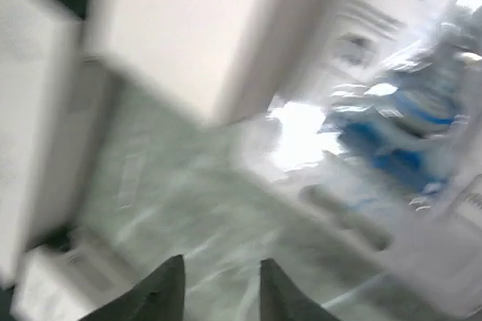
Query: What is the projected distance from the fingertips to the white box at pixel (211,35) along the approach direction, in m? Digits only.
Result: 0.034
